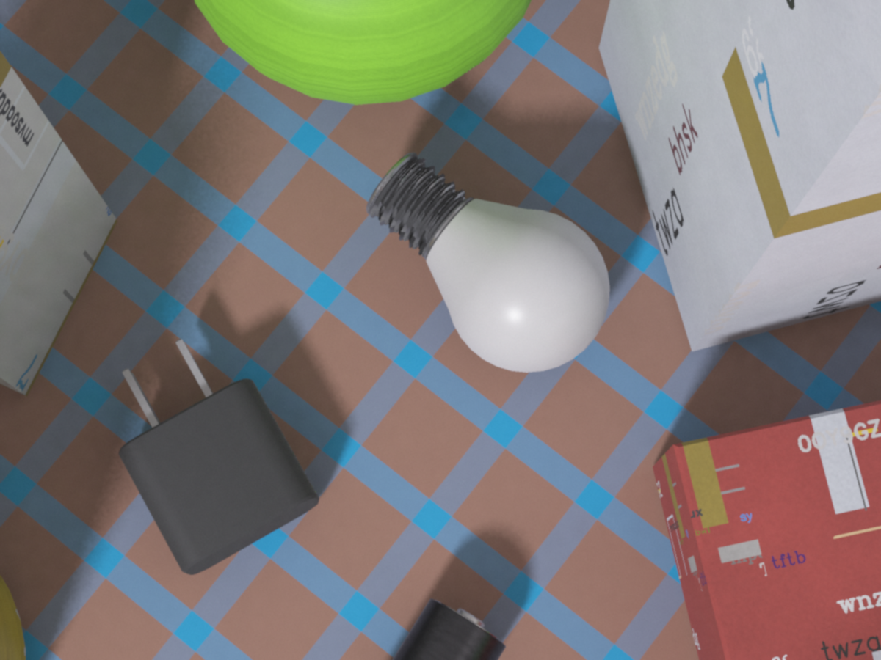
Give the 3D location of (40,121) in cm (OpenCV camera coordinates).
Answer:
(-7.2, -3.7, 31.0)

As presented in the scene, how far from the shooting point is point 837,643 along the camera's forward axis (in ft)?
1.07

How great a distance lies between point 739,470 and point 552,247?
0.189ft

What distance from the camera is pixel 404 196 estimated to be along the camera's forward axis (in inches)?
14.07

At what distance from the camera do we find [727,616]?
32.7cm

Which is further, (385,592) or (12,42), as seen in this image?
(12,42)

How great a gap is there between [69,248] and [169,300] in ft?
0.10

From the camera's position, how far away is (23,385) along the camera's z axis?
0.37 meters

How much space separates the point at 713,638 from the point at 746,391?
61 millimetres

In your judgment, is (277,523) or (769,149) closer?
(769,149)

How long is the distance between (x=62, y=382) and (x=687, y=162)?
0.469ft

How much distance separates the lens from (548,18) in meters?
0.39

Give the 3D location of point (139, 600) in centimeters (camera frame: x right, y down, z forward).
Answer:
(-6.3, 5.7, 36.3)

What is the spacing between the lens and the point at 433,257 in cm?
35.6

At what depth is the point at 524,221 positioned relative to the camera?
35.0cm

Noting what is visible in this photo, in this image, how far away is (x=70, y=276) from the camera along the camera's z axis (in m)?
0.36

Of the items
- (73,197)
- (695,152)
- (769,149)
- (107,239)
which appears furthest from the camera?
(107,239)
